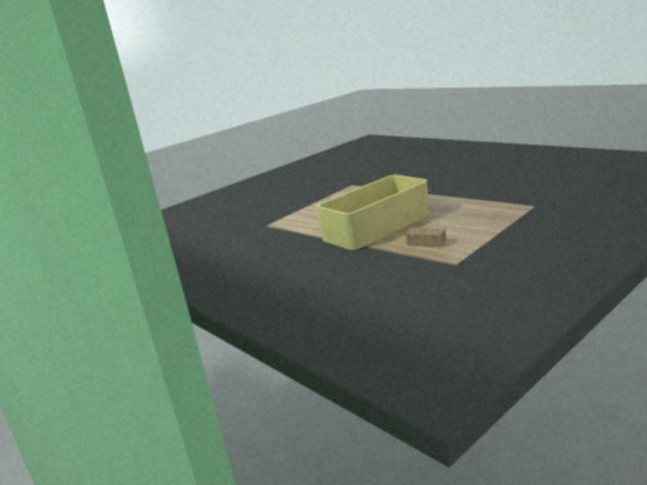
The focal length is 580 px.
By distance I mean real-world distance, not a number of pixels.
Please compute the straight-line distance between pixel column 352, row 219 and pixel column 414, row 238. Roughly 0.092m
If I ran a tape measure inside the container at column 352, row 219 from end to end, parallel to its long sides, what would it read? Roughly 0.166m
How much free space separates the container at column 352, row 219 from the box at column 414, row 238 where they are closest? Roughly 0.045m
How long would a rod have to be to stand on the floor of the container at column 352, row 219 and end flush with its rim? Roughly 0.053m
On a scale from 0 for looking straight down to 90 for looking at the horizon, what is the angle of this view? Roughly 68°
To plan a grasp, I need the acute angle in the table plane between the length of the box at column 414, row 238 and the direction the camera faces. Roughly 60°
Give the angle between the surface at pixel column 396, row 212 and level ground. Roughly 90°
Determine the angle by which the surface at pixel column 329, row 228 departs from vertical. Roughly 0°
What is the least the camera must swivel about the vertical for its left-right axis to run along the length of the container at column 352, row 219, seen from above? Roughly 39°
